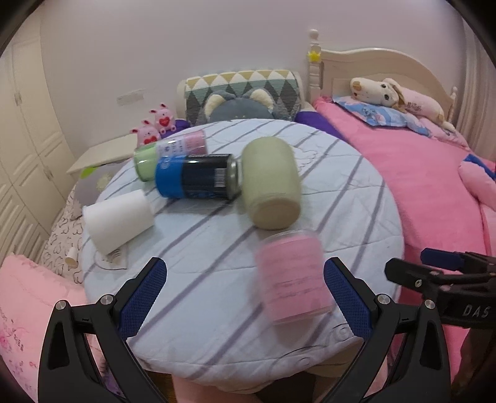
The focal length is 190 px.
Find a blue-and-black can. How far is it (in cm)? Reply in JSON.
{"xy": [190, 177], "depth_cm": 23.9}
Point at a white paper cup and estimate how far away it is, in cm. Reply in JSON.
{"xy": [112, 221], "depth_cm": 18.5}
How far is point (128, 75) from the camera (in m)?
0.936
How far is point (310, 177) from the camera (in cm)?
28.8
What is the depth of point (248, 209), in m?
0.209
